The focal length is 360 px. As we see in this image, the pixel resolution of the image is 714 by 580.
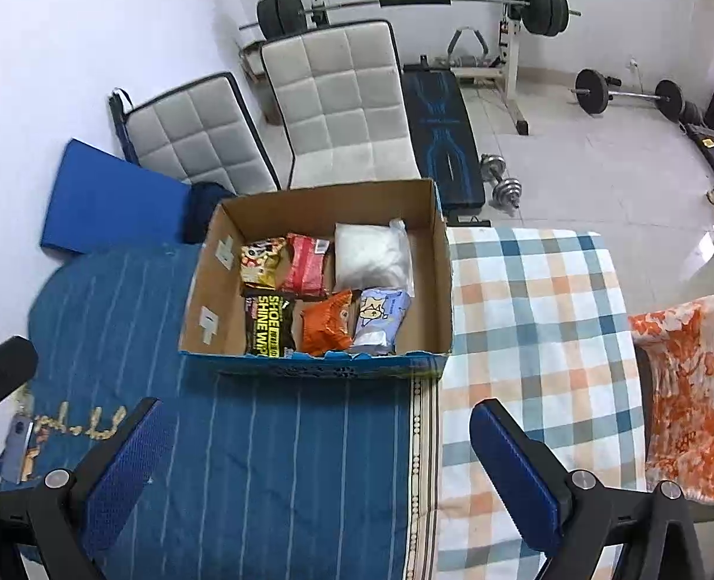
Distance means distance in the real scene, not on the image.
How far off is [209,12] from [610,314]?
1.893 meters

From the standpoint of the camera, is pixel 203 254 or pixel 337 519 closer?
pixel 337 519

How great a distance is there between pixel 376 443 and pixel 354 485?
61 millimetres

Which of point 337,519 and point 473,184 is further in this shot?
point 473,184

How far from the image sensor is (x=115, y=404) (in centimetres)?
50.3

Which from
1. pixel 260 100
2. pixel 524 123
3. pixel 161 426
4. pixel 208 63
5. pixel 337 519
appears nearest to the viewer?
pixel 161 426

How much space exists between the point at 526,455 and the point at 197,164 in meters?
1.154

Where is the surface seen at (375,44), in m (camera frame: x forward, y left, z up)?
(0.865, -0.072, 0.701)

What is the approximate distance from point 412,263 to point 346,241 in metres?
0.107

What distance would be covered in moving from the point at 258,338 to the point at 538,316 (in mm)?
408

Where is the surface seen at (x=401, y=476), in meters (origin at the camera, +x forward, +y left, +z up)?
(0.413, -0.061, -0.235)

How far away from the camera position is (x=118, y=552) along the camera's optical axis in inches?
14.73

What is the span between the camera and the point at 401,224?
0.543 m

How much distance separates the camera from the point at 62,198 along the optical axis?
639 millimetres

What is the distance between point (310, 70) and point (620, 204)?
4.944ft

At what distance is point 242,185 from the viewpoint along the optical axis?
1088mm

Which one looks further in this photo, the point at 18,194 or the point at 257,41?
the point at 257,41

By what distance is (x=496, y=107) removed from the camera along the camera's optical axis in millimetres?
1783

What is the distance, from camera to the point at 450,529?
1.210 feet

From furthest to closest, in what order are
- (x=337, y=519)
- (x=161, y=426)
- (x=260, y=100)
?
(x=260, y=100) → (x=337, y=519) → (x=161, y=426)

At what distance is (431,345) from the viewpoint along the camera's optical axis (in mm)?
484

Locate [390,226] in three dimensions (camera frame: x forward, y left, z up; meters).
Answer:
(0.545, -0.052, 0.096)

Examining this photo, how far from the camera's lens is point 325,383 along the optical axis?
19.15 inches
